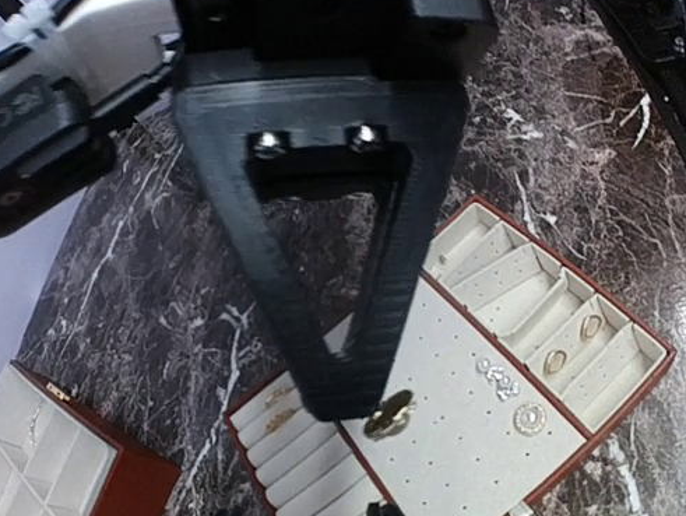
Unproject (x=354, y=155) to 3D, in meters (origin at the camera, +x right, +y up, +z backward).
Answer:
(0.003, 0.022, -0.104)

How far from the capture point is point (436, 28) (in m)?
0.084

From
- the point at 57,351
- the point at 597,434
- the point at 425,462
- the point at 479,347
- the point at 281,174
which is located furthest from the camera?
the point at 57,351

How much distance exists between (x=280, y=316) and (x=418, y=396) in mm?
157

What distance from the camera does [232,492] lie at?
0.277 metres

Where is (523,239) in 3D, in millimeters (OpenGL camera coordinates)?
(103, 11, -262)

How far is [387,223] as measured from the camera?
10.8 cm

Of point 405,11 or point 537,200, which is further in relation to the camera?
point 537,200

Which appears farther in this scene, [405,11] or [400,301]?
[400,301]

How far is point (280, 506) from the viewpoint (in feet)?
0.780

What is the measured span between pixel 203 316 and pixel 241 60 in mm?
309

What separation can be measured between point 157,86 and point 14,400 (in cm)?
42.8

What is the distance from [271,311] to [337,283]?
233 millimetres

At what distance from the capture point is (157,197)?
0.525 metres

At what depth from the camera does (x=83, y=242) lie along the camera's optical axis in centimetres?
56.2

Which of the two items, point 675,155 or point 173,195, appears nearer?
point 675,155

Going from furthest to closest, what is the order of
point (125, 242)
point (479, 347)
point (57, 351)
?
point (125, 242) > point (57, 351) > point (479, 347)

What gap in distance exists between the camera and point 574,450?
18.8 centimetres

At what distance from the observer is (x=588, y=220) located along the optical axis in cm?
27.2

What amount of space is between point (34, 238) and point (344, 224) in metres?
0.496

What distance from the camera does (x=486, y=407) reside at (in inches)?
8.66

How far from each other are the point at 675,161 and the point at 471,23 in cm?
26.5

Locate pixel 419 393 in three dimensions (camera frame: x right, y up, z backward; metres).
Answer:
(0.040, -0.069, -0.239)
